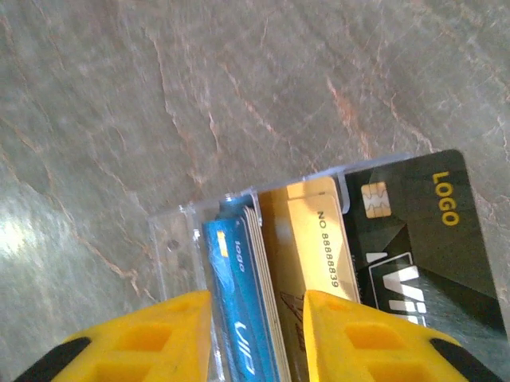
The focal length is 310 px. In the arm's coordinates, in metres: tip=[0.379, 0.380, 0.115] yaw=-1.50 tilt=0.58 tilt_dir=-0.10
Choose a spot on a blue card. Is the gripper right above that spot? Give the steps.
Blue card: pixel (235, 302)
Going straight down, the gripper lands at: (254, 294)
Gap right in the image: about -0.006 m
Gap up in the image: about -0.009 m
Image right, in the arm's axes = (cos(yaw), sin(yaw)) = (cos(-1.50), sin(-1.50)) = (0.071, -0.997)
Image up, in the arm's axes = (-sin(yaw), cos(yaw)) = (0.997, 0.071)
Move = gap right * image right + gap up * image up = -0.006 * (0.071, -0.997) + (-0.009) * (0.997, 0.071) = (-0.009, 0.005) m
Target = tip + move = (0.379, 0.380) + (-0.009, 0.005) = (0.370, 0.385) m
Distance to move = sqrt((-0.009)^2 + 0.005^2) = 0.010 m
Lined up (within 0.02 m)? 0.010 < 0.02, so yes
